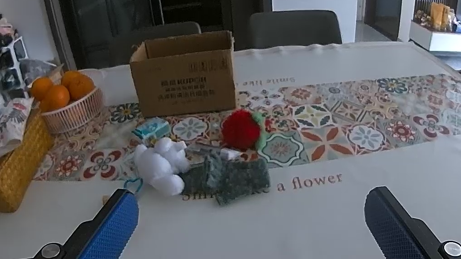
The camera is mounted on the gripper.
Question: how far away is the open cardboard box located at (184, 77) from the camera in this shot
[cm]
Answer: It's about 59 centimetres away.

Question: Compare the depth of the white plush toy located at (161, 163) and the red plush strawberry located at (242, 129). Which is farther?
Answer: My answer is the red plush strawberry.

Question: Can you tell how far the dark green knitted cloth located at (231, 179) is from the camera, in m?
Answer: It's 0.45 metres away.

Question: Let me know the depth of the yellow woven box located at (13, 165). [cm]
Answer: Around 41 centimetres.

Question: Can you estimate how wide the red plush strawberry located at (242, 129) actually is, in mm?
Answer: 82 millimetres, roughly.

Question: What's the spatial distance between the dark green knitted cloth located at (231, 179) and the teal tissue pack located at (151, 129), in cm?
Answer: Around 22 centimetres.

